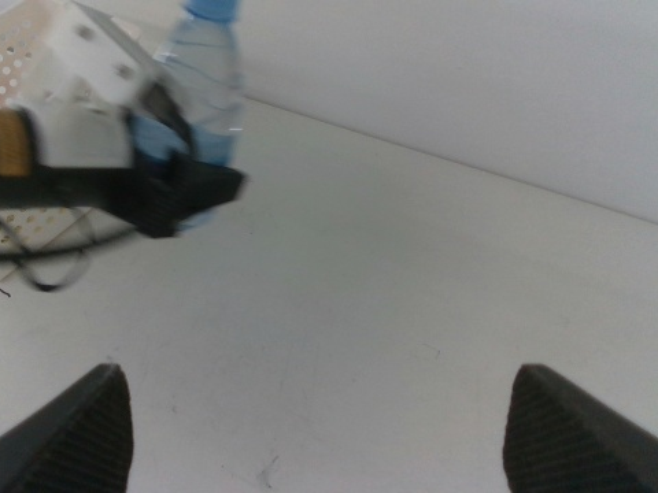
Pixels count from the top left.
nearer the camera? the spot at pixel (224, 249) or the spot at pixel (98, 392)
Of the spot at pixel (224, 249) and the spot at pixel (98, 392), the one in front from the camera's view is the spot at pixel (98, 392).
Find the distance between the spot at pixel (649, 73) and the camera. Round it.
The distance between the lens and the spot at pixel (649, 73) is 19 inches.
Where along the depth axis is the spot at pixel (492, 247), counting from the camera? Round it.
In camera coordinates, the spot at pixel (492, 247) has a depth of 23 inches.
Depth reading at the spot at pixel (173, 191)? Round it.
By my estimate, the spot at pixel (173, 191) is 14 inches from the camera.
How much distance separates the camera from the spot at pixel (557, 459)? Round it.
The spot at pixel (557, 459) is at a depth of 4 inches.
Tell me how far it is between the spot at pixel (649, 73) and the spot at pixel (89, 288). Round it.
The distance of the spot at pixel (649, 73) from the spot at pixel (89, 288) is about 20 inches.
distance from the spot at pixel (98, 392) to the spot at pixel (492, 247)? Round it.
The spot at pixel (98, 392) and the spot at pixel (492, 247) sit about 21 inches from each other.
